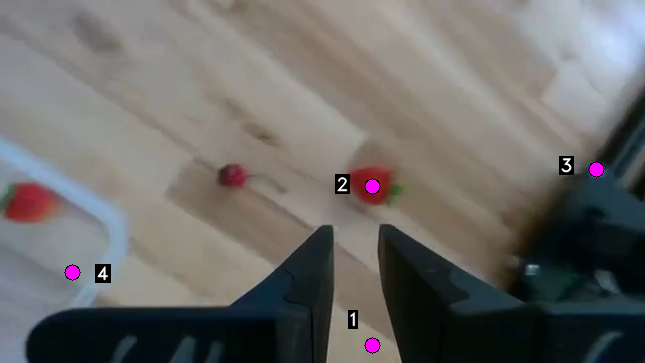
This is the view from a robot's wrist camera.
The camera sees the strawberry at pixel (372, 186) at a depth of 25.9 cm.
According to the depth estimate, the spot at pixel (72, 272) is 24.2 cm from the camera.
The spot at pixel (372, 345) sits 30.0 cm from the camera.
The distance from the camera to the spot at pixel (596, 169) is 30.4 cm.
